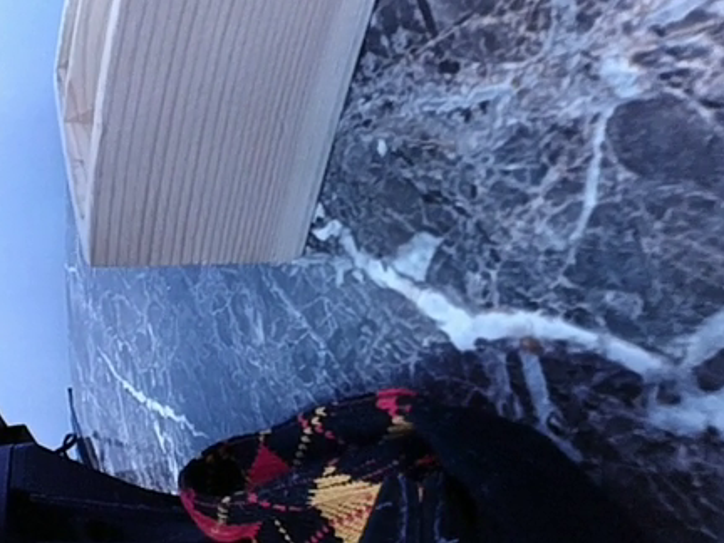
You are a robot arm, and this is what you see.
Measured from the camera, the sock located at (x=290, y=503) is 13.4 centimetres away.
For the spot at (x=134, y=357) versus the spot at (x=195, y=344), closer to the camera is the spot at (x=195, y=344).
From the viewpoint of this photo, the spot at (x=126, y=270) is 32.8 centimetres away.
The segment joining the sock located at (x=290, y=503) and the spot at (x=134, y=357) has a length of 21.8 centimetres.
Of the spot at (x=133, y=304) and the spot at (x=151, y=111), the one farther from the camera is the spot at (x=133, y=304).
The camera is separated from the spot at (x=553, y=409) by 8.3 centimetres.
